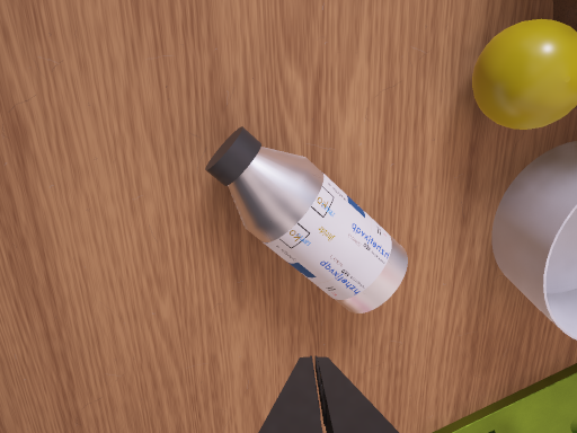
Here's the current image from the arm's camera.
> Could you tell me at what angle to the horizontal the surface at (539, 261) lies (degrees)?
87
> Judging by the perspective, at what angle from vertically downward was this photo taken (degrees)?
22
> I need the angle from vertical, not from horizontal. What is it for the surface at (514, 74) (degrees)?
40
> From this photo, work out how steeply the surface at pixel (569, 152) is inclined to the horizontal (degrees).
84
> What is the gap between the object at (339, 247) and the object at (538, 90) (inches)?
3.4
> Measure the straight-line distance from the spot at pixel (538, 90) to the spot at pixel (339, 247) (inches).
4.9
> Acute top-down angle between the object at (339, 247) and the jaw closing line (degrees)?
44
